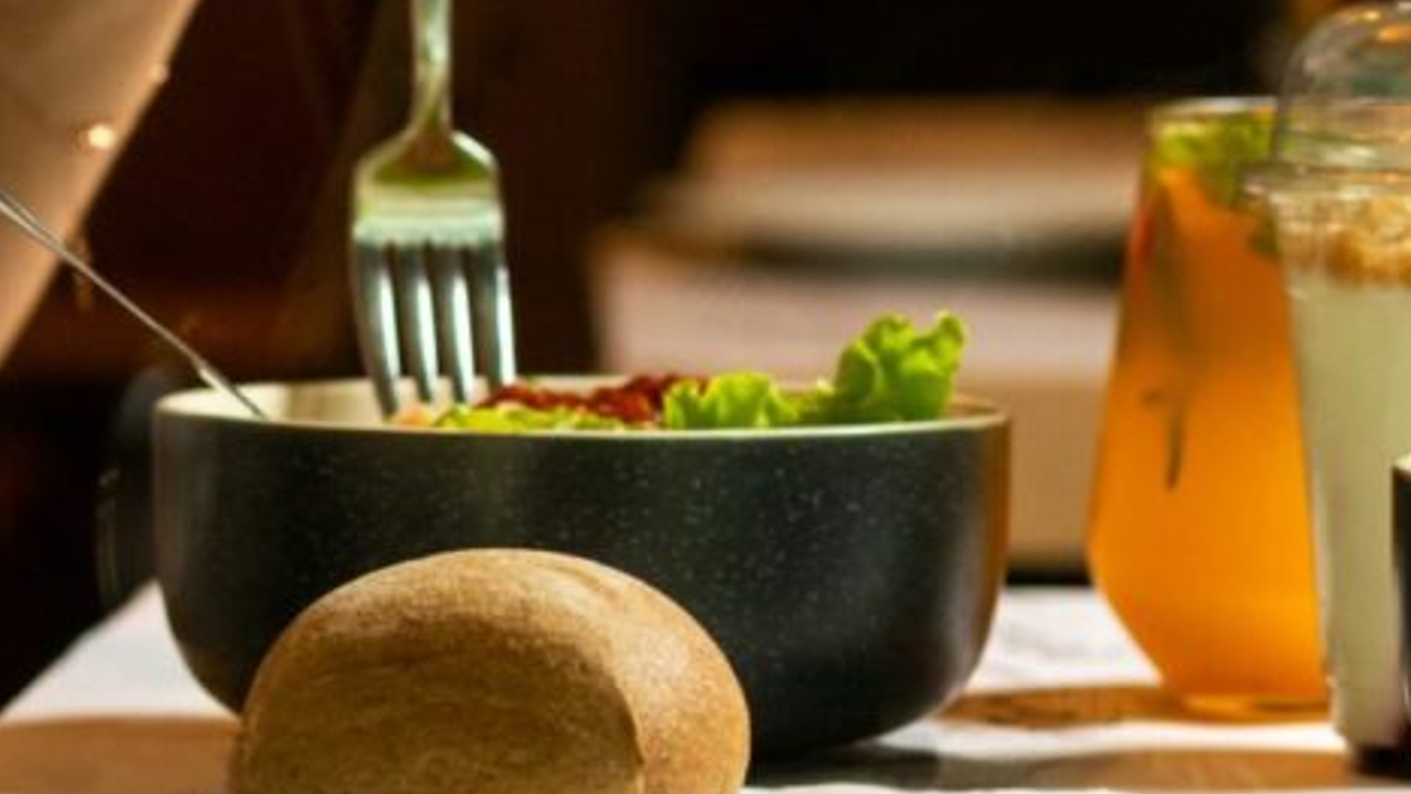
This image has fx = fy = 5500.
<question>What's the overall length of the drinking glass? No need to be exact.</question>
<answer>Approx. 12 cm</answer>
<question>How much length does the black ceramic bowl at x=664, y=510 have? No need to be exact.</question>
<answer>Approx. 15 cm</answer>
<question>Could you estimate how far the black ceramic bowl at x=664, y=510 is from the camera? No need to be exact.</question>
<answer>Approx. 99 cm</answer>
